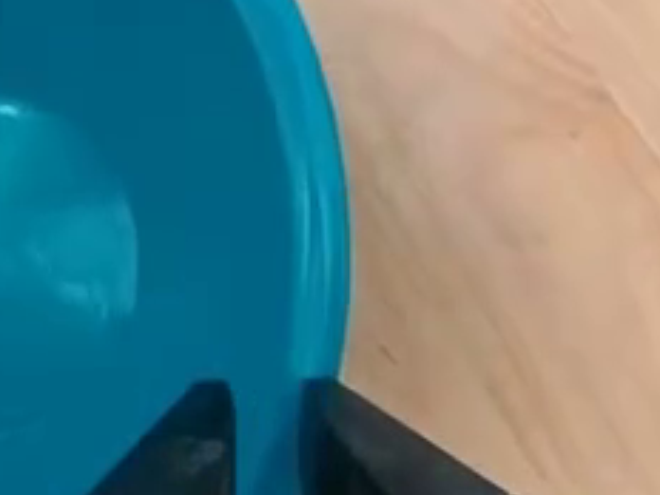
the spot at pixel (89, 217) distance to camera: 164 mm
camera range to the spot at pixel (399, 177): 171 mm
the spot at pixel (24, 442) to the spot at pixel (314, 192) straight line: 82 mm
